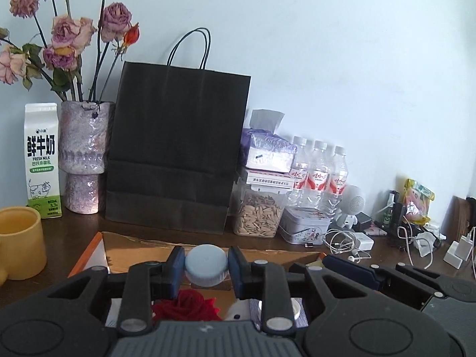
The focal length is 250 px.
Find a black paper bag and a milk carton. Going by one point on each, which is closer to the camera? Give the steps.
Black paper bag: at (179, 119), depth ~ 46.0 cm
Milk carton: at (40, 130), depth ~ 38.3 cm
Compare the depths: 38.3 < 46.0
Answer: milk carton
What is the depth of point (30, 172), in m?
0.393
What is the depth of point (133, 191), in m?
0.489
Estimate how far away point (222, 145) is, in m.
0.470
